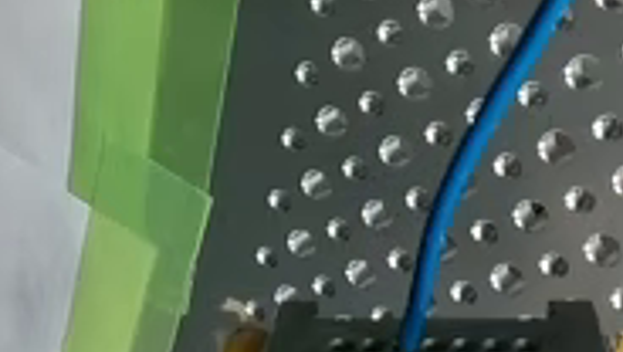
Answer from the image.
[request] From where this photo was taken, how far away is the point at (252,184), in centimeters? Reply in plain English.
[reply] In camera coordinates, the point at (252,184) has a depth of 29.7 centimeters.
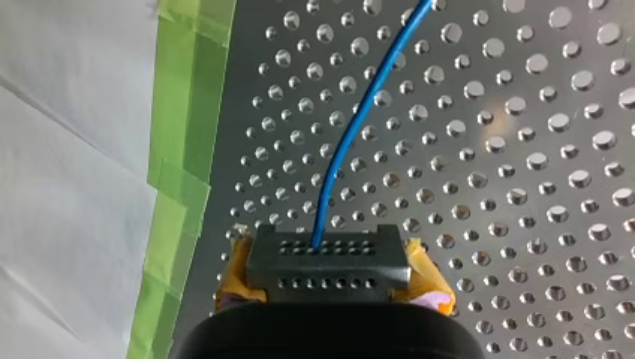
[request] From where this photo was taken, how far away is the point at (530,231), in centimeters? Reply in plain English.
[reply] In camera coordinates, the point at (530,231) has a depth of 22.7 centimeters.
